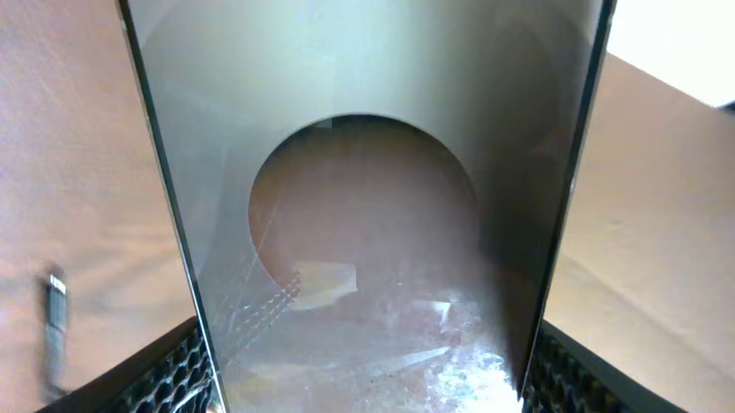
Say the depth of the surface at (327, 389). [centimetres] 10.2 cm.
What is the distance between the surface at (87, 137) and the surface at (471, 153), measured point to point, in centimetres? 17.3 cm.
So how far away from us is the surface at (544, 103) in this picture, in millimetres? 72 mm.
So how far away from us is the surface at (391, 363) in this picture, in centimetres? 9.7 cm.
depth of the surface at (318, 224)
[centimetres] 8.3 cm.
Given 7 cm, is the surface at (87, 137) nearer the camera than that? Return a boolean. False
